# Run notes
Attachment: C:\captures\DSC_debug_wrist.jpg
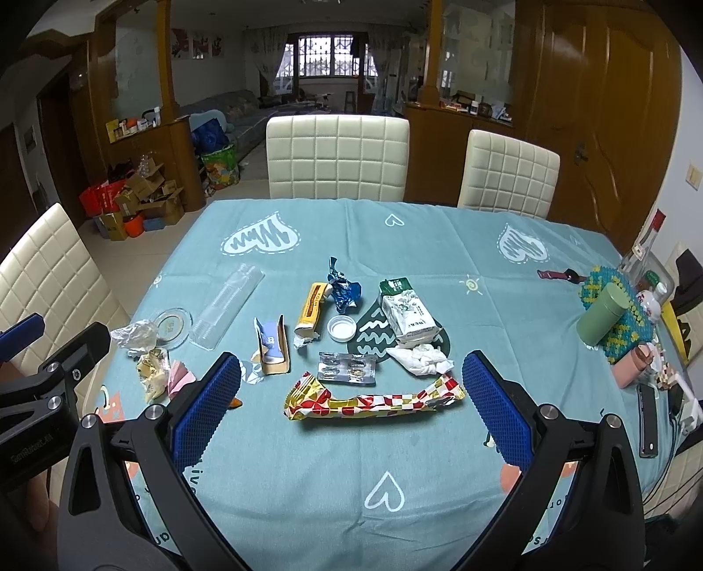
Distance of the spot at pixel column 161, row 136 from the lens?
159.7 cm

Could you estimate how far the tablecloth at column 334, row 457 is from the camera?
25.7 cm

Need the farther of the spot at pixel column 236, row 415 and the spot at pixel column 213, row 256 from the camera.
The spot at pixel column 213, row 256

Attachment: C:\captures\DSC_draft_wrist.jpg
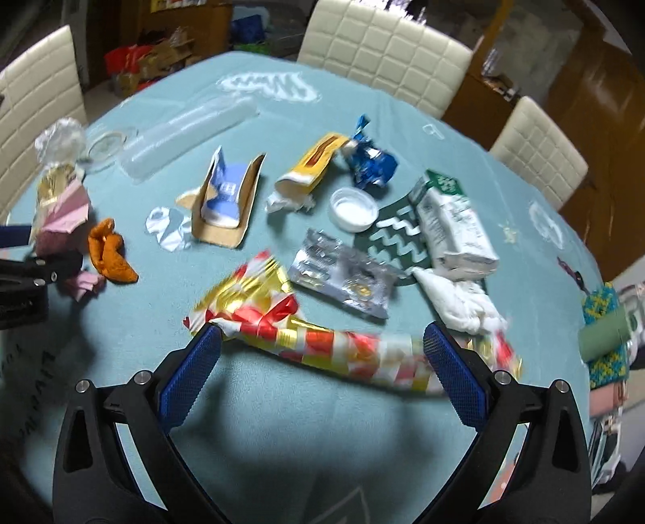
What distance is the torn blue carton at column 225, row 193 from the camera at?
18.4 cm

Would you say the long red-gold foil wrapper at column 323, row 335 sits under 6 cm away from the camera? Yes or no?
No

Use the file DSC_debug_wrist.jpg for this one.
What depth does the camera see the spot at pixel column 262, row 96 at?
459.3 cm

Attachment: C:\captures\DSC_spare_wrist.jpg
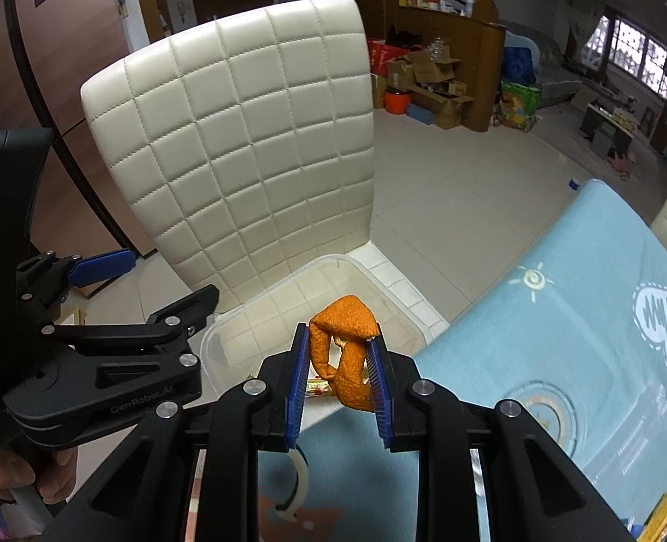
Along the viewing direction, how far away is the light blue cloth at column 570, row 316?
19.2 cm

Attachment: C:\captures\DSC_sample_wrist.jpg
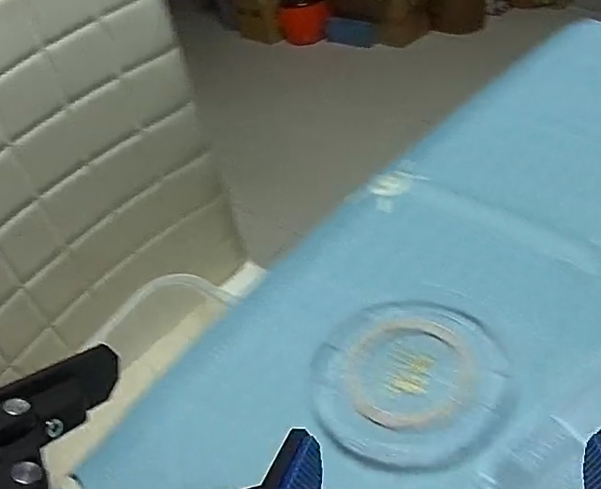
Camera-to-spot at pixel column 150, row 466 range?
24.5 cm

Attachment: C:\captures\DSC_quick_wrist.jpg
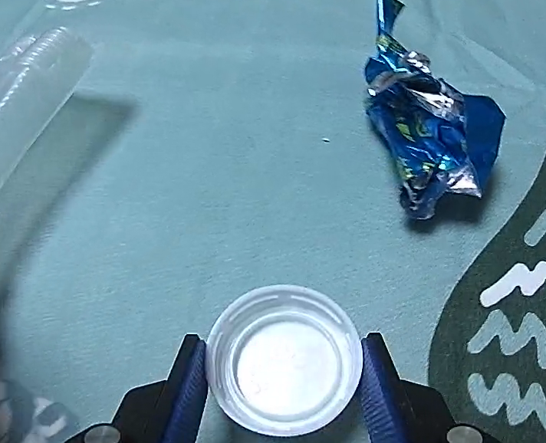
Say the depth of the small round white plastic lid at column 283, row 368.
11.8 cm

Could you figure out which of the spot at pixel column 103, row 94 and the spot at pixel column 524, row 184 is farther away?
The spot at pixel column 103, row 94

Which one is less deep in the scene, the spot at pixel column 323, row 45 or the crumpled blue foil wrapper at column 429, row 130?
The crumpled blue foil wrapper at column 429, row 130

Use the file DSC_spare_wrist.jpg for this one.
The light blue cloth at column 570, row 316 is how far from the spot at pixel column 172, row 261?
51.7 cm

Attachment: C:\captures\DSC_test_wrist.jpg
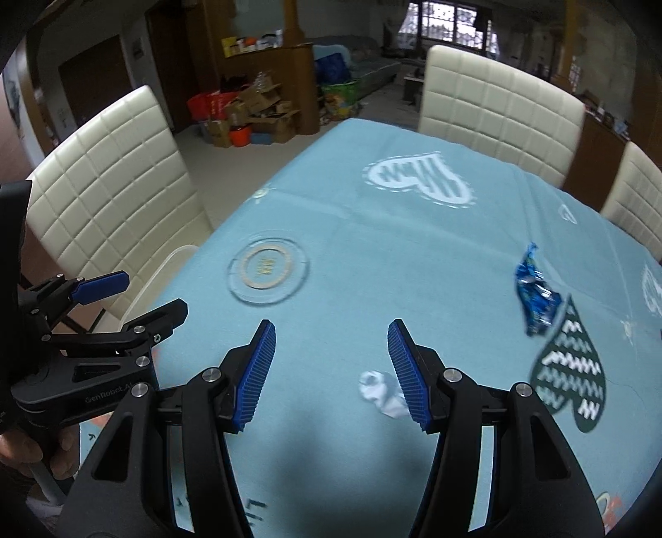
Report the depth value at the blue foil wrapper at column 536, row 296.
19.9 cm

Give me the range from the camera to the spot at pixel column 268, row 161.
186.9 cm

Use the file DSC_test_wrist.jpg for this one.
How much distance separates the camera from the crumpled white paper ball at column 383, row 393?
18.3 cm

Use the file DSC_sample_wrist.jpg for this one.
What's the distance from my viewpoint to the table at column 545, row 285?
26.7 cm

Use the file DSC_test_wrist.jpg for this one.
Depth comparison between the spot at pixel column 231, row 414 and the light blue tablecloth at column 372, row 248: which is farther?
The light blue tablecloth at column 372, row 248

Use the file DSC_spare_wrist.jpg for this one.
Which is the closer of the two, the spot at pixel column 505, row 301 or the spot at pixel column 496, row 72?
The spot at pixel column 505, row 301

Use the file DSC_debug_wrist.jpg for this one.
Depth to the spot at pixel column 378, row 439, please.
27.4 cm

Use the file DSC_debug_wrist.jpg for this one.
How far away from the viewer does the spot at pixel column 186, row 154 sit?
179.8 cm

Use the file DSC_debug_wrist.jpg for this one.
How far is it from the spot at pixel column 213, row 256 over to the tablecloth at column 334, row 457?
43.1 cm

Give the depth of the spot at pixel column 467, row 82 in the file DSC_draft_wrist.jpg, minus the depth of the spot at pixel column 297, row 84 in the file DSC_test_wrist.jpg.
-54.0 cm

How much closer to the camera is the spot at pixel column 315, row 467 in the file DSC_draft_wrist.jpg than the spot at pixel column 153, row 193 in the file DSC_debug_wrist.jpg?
168.3 cm

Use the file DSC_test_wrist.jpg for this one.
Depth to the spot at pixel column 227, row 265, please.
26.9 cm

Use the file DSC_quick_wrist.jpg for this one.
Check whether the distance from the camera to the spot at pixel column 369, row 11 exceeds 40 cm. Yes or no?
No

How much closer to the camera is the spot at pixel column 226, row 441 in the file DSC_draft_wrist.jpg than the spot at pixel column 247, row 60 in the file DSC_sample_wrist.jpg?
224.4 cm

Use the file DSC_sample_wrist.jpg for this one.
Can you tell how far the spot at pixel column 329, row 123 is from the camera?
185.8 cm

